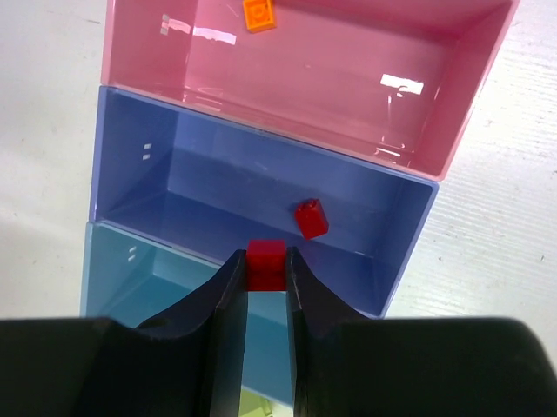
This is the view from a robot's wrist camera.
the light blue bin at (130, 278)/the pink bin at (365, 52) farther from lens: the light blue bin
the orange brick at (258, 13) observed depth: 20.1 cm
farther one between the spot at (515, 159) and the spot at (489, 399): the spot at (515, 159)
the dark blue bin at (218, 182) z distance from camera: 24.4 cm
